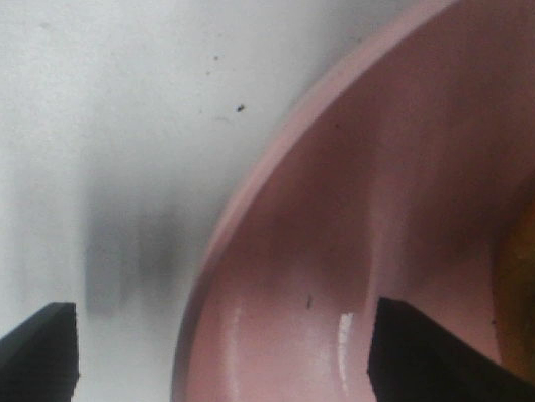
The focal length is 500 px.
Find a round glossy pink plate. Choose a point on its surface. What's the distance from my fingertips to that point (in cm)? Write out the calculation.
Where the fingertips would meet: pixel (225, 338), depth ≈ 12.0 cm
Round glossy pink plate: pixel (387, 190), depth ≈ 12.4 cm
Forward = object depth - fingertip depth = 12.4 - 12.0 = 0.4 cm
Right of the fingertips ≈ 4.0 cm
Down from the fingertips ≈ -3.5 cm
Straight-line distance = √(forward² + right² + down²) = √(0.4² + 4.0² + (-3.5)²) = 5.3 cm
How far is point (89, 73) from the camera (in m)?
0.119
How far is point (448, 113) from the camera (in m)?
0.116
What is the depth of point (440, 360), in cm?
9.0
